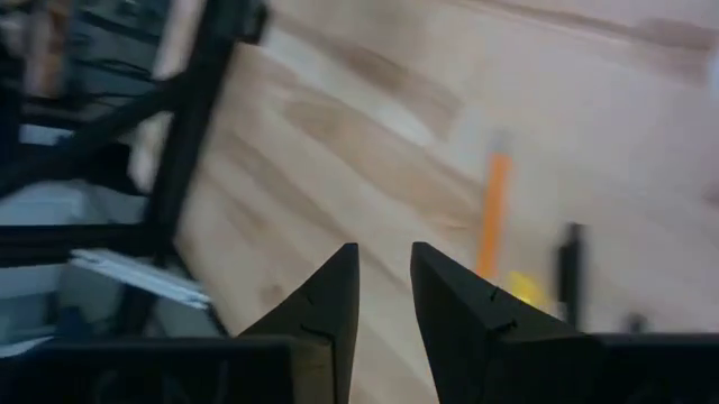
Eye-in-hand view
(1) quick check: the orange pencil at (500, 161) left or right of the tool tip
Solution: right
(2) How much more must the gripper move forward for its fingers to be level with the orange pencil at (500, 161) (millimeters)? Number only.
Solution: 119
